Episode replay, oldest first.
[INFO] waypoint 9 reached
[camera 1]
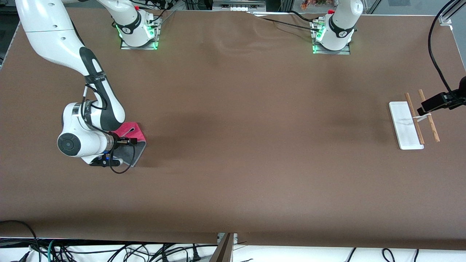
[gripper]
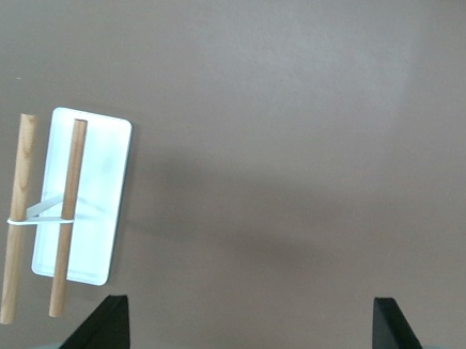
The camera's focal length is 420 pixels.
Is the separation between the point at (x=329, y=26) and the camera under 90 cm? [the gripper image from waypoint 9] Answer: Yes.
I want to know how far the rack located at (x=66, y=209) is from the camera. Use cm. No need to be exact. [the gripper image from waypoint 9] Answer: 50
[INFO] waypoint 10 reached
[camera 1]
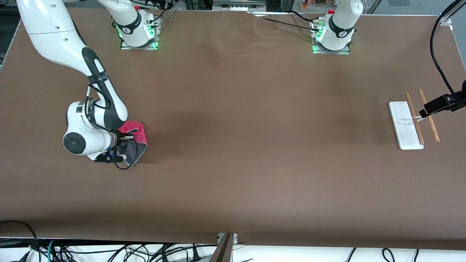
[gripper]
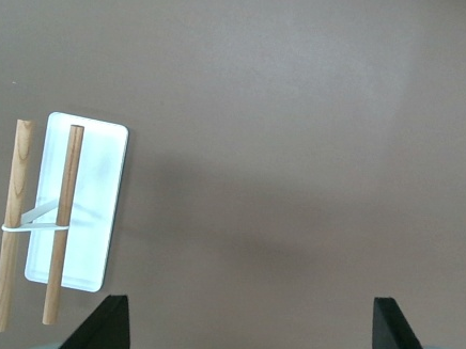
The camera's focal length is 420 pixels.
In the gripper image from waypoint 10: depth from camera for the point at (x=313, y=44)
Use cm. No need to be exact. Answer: 54
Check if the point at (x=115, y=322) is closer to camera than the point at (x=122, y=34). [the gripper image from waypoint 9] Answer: Yes.
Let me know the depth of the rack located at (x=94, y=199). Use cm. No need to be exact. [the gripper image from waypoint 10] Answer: 59
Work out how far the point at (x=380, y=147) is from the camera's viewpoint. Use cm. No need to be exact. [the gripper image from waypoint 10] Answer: 56
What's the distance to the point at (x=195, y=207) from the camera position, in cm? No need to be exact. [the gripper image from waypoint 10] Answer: 59
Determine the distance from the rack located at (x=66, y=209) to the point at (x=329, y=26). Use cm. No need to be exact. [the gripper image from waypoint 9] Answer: 40
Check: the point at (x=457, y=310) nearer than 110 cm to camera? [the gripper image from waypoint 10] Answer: Yes.
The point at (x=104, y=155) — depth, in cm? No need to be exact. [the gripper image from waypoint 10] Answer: 58
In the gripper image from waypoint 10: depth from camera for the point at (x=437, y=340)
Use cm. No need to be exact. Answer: 59
